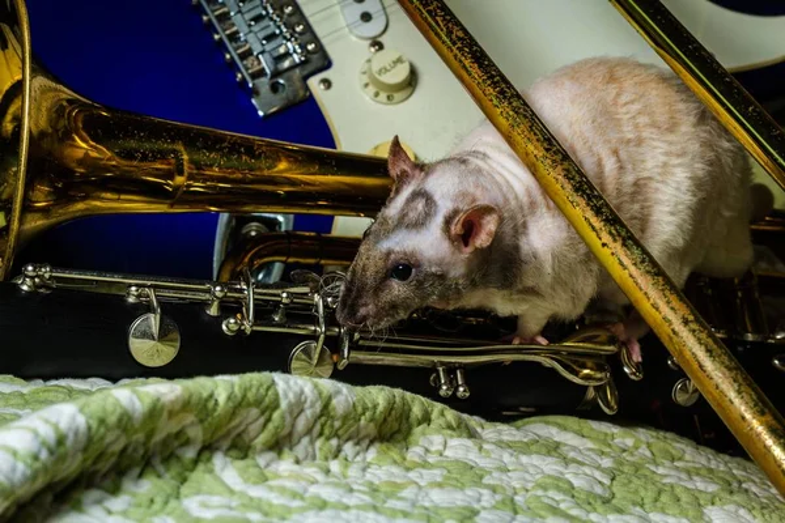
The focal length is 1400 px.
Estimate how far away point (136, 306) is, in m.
0.55
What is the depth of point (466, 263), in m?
0.58
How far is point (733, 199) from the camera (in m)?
0.65
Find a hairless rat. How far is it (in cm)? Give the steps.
Position in the image: (525, 230)
Opposite edges: (344, 281), (741, 148)
Apparent size = sqrt((741 - 344)^2 + (281 - 148)^2) = 419 px
Physical size ≈ 18.0 cm
Distance = focal length * physical size / apparent size = 1400 * 18.0 / 419 = 60.1 cm
